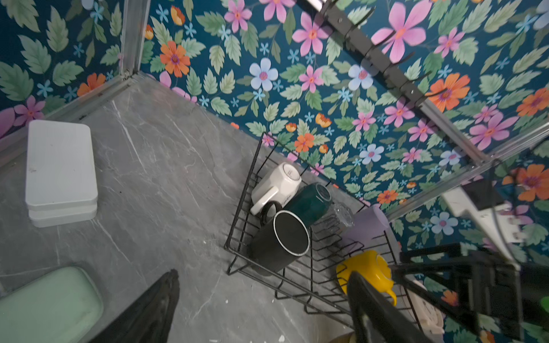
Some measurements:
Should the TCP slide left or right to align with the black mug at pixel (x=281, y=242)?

Right.

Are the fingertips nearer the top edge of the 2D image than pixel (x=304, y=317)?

Yes.

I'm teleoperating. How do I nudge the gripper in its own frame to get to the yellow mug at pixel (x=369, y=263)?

Right by 0.23 m / down by 0.26 m / forward by 0.23 m.

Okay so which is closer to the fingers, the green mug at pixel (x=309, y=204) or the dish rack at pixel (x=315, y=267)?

The green mug.

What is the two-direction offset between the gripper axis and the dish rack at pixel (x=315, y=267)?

Right by 0.14 m / down by 0.33 m.

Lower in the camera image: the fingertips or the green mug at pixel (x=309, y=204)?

The fingertips.

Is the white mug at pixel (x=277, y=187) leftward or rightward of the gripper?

Right.

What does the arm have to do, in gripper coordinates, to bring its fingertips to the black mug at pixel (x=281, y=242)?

Right by 0.03 m / down by 0.14 m / forward by 0.17 m.

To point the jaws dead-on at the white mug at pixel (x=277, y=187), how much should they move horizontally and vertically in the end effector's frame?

Right by 0.03 m / down by 0.12 m.

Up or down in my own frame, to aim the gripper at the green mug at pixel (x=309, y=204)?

Down.

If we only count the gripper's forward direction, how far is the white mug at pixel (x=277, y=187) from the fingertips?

About 0.29 m.

